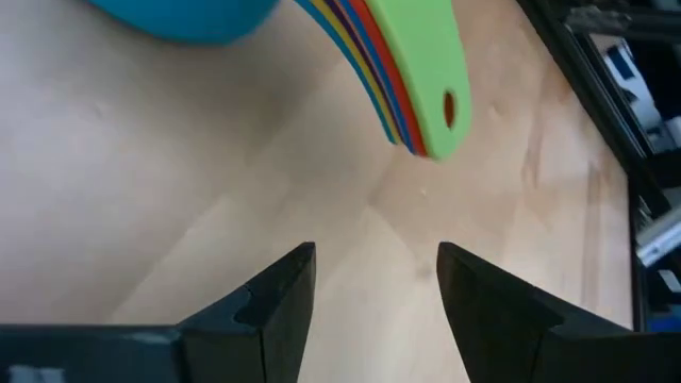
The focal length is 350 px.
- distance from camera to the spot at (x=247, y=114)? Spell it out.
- Twelve centimetres.
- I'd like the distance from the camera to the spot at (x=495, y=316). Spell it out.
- Seven centimetres.
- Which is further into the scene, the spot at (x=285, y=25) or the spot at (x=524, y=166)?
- The spot at (x=524, y=166).
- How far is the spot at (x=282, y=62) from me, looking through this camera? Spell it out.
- Fourteen centimetres.
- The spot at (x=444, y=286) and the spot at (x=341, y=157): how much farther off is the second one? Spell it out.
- Five centimetres.
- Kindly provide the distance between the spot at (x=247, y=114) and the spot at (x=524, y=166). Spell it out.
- Twenty-one centimetres.
